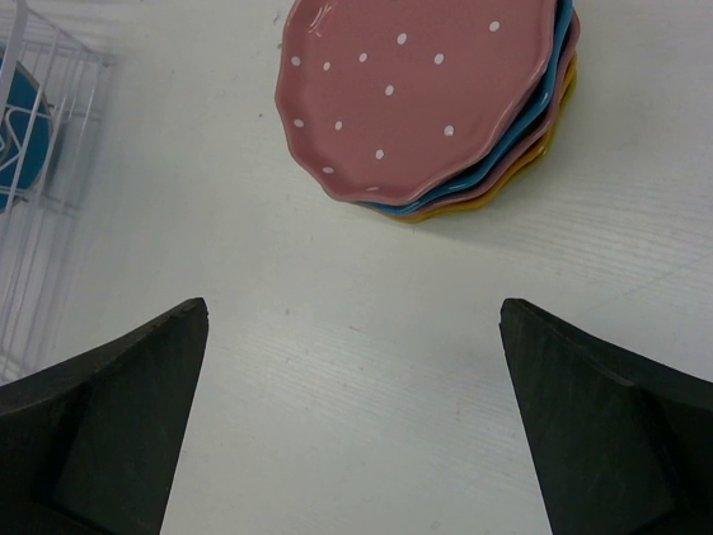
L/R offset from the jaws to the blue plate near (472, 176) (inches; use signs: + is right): 2.5
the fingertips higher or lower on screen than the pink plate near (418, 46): lower
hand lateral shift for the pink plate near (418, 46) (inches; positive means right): 1.5
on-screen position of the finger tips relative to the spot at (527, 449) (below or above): above
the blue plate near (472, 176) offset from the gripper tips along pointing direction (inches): 4.8
